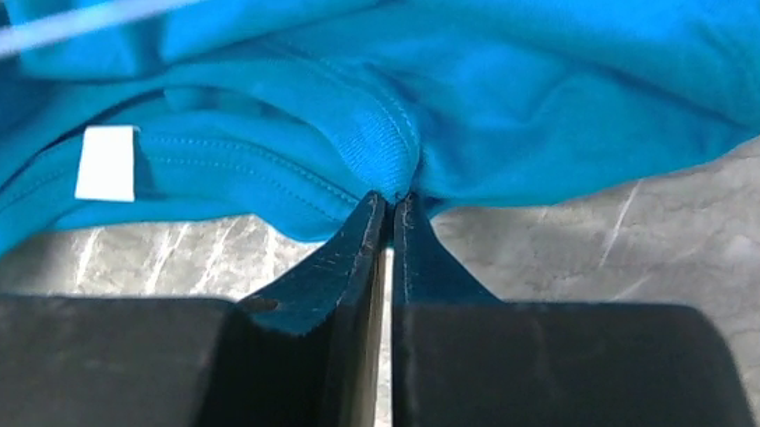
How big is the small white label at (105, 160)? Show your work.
Actual size ≈ 2.5 cm
Edges: (105, 126), (105, 200)
Size in the image = 200 − 126 = 74 px
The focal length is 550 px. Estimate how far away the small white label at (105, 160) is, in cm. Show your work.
Distance from the camera = focal length × actual size ÷ size in the image = 550 × 2.5 ÷ 74 = 18.6 cm
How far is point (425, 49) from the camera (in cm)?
15.2
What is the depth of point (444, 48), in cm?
15.1
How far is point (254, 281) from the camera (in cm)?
19.5
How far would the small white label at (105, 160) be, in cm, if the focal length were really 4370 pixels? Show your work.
Distance from the camera = focal length × actual size ÷ size in the image = 4370 × 2.5 ÷ 74 = 147.6 cm
